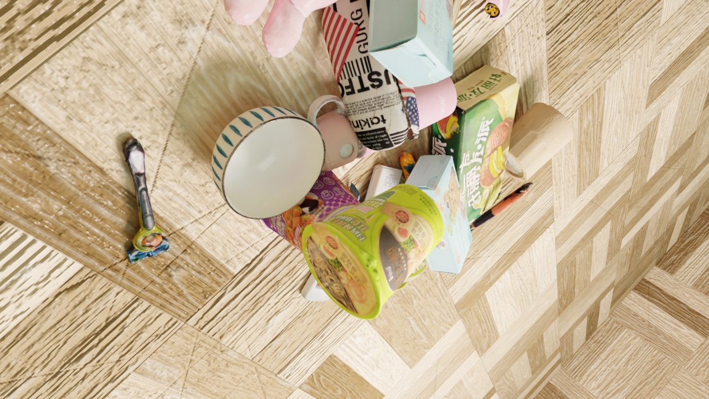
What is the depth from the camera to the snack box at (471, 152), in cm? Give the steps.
Opposite edges: (496, 69), (469, 221)
Physical size parallel to the image plane ≈ 23.4 cm
Size in the image = √((496 - 469)² + (221 - 69)²) = 154 px
Focal length ≈ 510 px
Distance = focal length · physical size / size in the image = 510 · 23.4 / 154 = 77.5 cm
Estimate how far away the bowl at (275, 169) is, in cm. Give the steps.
Opposite edges: (211, 162), (324, 162)
Physical size parallel to the image plane ≈ 11.5 cm
Size in the image = 324 - 211 = 113 px
Distance = focal length · physical size / size in the image = 510 · 11.5 / 113 = 51.9 cm
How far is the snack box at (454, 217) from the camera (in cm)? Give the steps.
Opposite edges: (425, 155), (454, 273)
Physical size parallel to the image plane ≈ 17.9 cm
Size in the image = √((454 - 425)² + (273 - 155)²) = 122 px
Distance = focal length · physical size / size in the image = 510 · 17.9 / 122 = 74.8 cm
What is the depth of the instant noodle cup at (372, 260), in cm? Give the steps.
Opposite edges: (421, 189), (327, 295)
Physical size parallel to the image plane ≈ 14.7 cm
Size in the image = √((421 - 327)² + (295 - 189)²) = 142 px
Distance = focal length · physical size / size in the image = 510 · 14.7 / 142 = 52.8 cm
